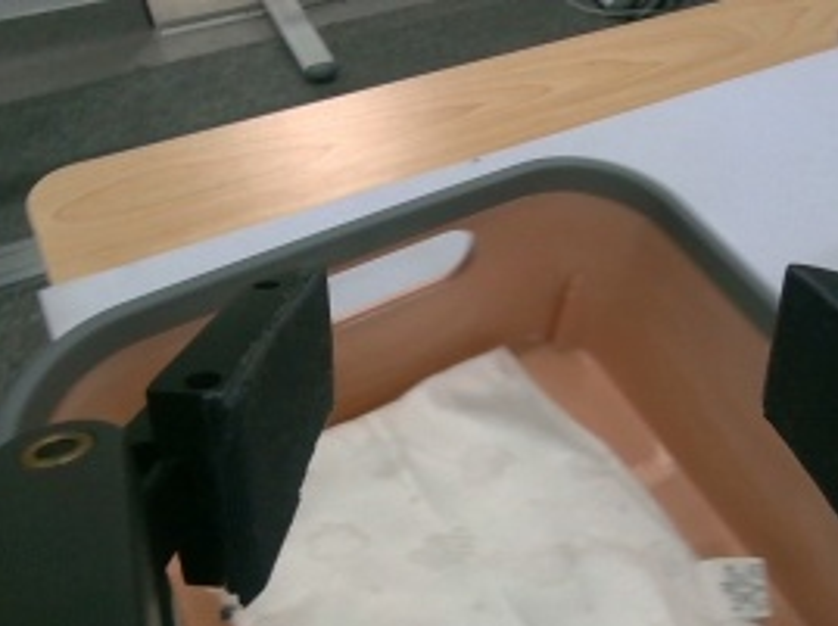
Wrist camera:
Can you estimate how wide the small sewn label at (733,580) actually is?
Approx. 19 mm
Between the cloth at (481,615) and the small sewn label at (733,580), how far is it?
Approx. 86 mm
